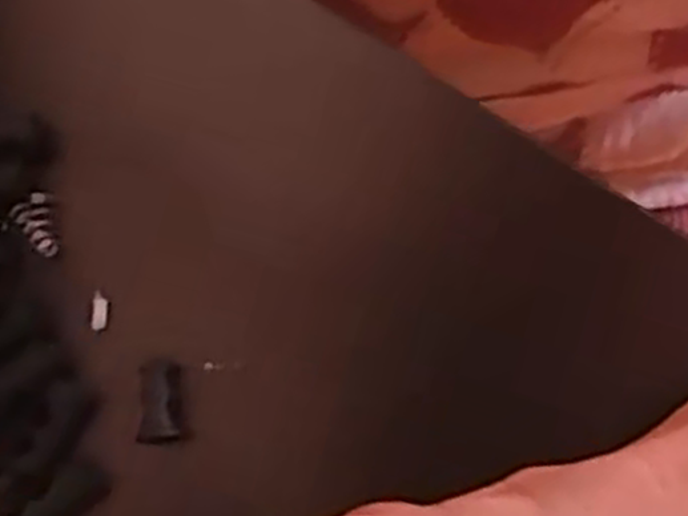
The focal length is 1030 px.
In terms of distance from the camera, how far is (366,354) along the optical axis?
15.45 inches

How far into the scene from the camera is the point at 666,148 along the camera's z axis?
330 millimetres

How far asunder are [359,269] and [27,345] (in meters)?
0.19

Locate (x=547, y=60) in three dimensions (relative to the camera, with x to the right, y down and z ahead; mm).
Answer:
(62, -60, 305)

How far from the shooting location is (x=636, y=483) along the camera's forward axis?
141 mm

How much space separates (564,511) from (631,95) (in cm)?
19.7

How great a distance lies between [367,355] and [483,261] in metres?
0.06

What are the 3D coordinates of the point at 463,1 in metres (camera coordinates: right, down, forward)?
(0.035, -0.075, 0.297)

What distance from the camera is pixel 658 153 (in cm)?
33.2

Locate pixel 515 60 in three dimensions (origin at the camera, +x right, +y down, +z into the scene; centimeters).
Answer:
(5.3, -6.1, 31.0)

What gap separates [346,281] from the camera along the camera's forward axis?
39.8 centimetres

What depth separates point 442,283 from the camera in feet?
1.29

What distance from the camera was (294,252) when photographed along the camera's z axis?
1.307 ft

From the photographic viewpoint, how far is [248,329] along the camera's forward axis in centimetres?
39.4

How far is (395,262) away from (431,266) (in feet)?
0.05

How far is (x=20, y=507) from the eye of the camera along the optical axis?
214mm
